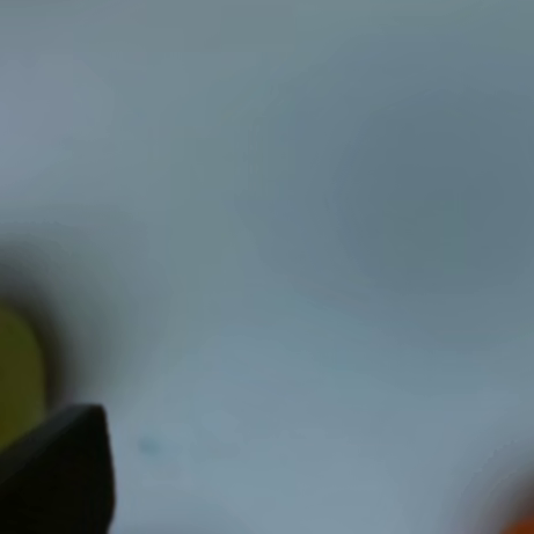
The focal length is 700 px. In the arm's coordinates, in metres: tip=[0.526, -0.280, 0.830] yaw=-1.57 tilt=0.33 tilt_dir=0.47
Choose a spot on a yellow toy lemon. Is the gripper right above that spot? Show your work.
Yellow toy lemon: at (20, 357)
Spot straight below the gripper: (431, 325)
Gap right in the image ≈ -0.122 m
Gap up in the image ≈ -0.007 m
Image right, in the arm's axes = (cos(yaw), sin(yaw)) = (cos(-1.57), sin(-1.57)) = (0.001, -1.000)
Image up, in the arm's axes = (-sin(yaw), cos(yaw)) = (1.000, 0.001)
Move = gap right · image right + gap up · image up = -0.122 · (0.001, -1.000) + (-0.007) · (1.000, 0.001) = (-0.007, 0.122) m
New position = tip + move = (0.526, -0.280) + (-0.007, 0.122) = (0.519, -0.158) m
Length of the move = √((-0.007)² + 0.122²) = 0.122 m
Lined up (within 0.02 m)? 0.122 ≥ 0.02, so no
